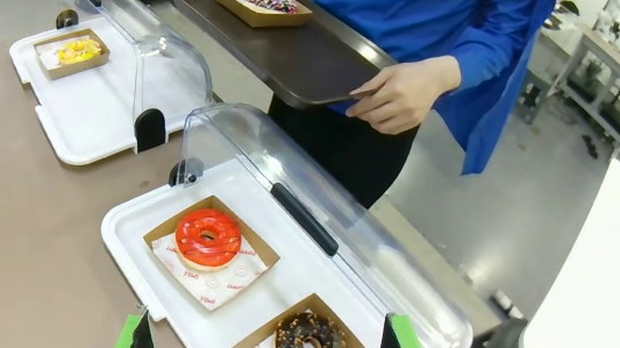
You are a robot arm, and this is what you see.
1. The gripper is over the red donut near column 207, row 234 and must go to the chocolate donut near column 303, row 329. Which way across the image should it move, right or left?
right
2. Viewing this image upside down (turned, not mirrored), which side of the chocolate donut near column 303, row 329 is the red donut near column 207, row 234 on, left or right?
right
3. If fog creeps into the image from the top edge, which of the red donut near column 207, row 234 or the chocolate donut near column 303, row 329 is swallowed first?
the red donut
